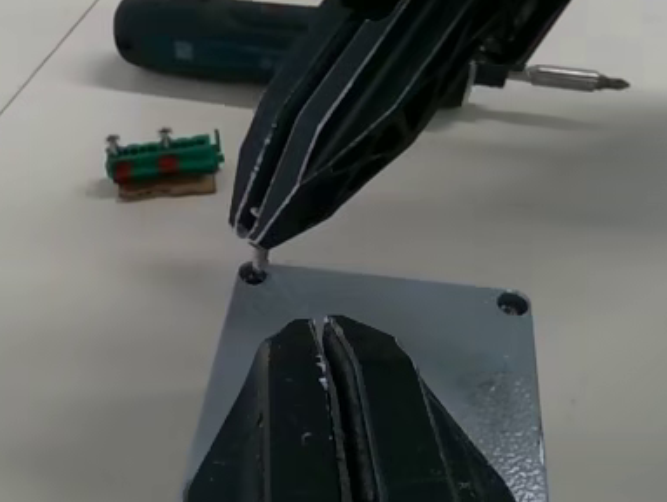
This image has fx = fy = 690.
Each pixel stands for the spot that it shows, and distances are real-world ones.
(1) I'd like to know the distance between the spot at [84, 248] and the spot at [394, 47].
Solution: About 6.9 inches
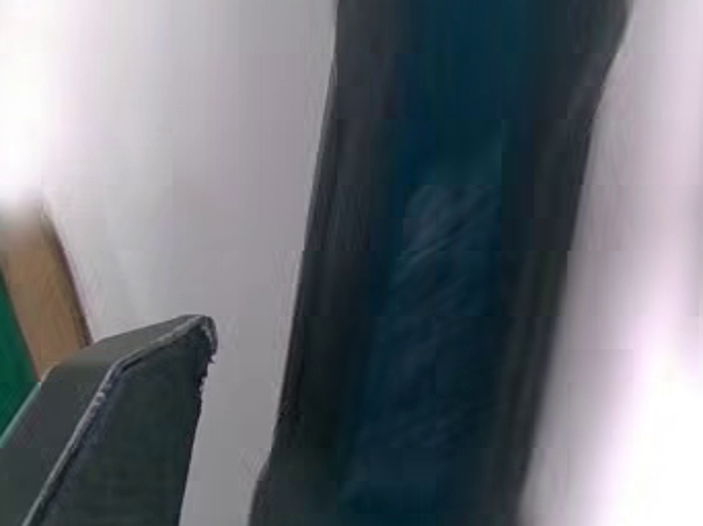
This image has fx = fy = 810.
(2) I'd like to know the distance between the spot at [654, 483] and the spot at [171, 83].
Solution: About 4.1 inches
